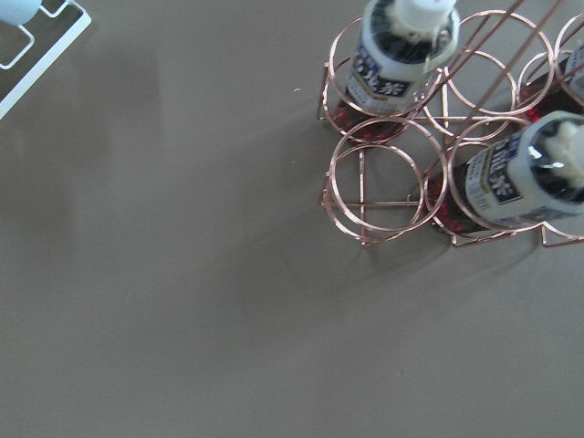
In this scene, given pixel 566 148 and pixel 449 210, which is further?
pixel 449 210

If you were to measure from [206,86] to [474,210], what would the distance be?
0.291m

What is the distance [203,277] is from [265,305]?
0.068 m

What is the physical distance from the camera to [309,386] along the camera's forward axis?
0.400 m

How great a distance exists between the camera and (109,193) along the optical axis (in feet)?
1.419

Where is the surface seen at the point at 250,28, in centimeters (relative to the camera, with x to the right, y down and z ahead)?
(-4.5, -20.7, 45.6)

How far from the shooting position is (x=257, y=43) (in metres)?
0.453

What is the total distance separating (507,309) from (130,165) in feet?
1.310

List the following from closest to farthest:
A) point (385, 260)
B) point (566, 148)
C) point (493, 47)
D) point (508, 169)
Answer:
point (566, 148), point (508, 169), point (385, 260), point (493, 47)

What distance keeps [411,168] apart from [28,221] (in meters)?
0.392

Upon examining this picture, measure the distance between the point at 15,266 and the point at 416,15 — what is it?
427mm

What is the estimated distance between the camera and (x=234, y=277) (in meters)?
0.417

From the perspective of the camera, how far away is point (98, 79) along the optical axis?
0.451 metres

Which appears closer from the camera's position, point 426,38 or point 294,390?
point 426,38

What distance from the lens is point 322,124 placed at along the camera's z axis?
43.8 centimetres

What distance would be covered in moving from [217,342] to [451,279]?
0.233 metres

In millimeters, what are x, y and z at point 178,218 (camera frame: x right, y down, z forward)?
(-115, -3, 427)

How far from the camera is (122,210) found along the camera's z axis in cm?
43.0

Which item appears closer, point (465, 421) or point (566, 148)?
point (566, 148)

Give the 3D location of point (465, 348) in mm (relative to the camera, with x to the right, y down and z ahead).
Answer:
(164, 120, 401)

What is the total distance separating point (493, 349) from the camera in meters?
0.400

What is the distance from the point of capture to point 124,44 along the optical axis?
1.496ft

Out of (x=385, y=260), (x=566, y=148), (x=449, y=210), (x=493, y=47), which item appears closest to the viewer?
(x=566, y=148)
